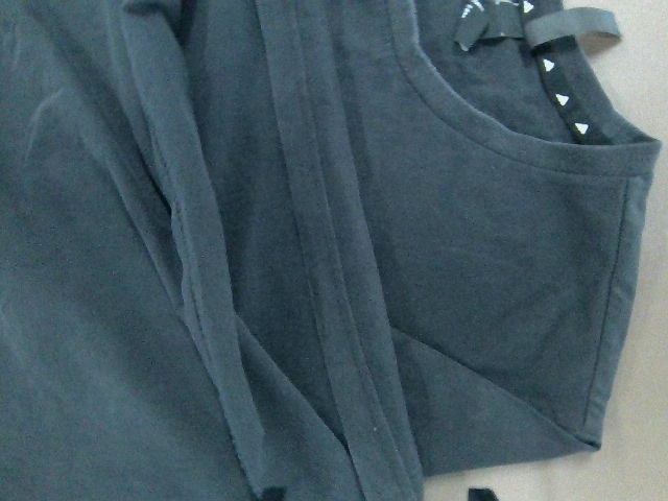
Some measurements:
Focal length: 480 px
Taking depth into account, the spot at pixel column 402, row 470 and the spot at pixel column 166, row 448 are 12.2 cm apart.
The distance from the camera to the spot at pixel column 402, row 470 is 23.1 cm.
The spot at pixel column 285, row 378 has a depth from the camera of 24.6 cm.
In this image, the depth of the spot at pixel column 116, row 33 is roughly 29.8 cm.
The spot at pixel column 48, row 429 is at a depth of 26.6 cm.
A straight line from the spot at pixel column 48, row 429 to the spot at pixel column 285, row 378 would be 13.9 cm long.
Along the camera's viewing axis, the spot at pixel column 192, row 407 is 25.5 cm out.
